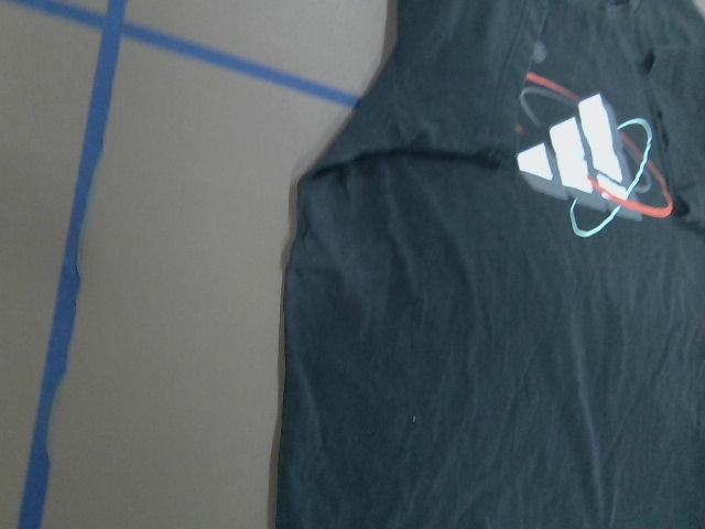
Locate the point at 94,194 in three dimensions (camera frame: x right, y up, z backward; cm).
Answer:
(-13.7, 3.9, -27.1)

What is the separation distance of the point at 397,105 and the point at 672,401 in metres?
0.390

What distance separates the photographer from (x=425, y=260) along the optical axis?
1.202 feet

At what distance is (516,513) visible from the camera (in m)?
0.383

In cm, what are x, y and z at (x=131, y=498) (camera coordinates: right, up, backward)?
(-11.5, -12.0, -26.6)

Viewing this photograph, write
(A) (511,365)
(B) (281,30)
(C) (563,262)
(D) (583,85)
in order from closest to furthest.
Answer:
1. (B) (281,30)
2. (A) (511,365)
3. (C) (563,262)
4. (D) (583,85)

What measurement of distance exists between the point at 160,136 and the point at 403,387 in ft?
0.720

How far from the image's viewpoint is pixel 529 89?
0.436 meters

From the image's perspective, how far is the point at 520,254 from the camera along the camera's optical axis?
410 mm

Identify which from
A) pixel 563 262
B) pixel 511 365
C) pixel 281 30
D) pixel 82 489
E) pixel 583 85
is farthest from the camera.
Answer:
pixel 583 85

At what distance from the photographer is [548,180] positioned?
436 mm

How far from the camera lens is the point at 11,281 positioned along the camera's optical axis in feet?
0.821

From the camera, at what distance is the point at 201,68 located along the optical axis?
30.5 cm

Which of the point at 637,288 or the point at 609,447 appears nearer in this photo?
the point at 609,447

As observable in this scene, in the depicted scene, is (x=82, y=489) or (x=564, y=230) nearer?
(x=82, y=489)

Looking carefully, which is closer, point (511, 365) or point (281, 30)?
point (281, 30)

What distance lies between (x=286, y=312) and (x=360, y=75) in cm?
17.5

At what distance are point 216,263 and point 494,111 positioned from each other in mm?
252

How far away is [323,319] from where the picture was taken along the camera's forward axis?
32.6 centimetres

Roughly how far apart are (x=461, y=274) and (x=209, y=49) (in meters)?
0.227

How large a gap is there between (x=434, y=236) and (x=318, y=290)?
0.329 ft

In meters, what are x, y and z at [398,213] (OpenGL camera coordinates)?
(0.032, 0.038, -0.360)

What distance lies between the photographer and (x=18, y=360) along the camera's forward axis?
9.79 inches
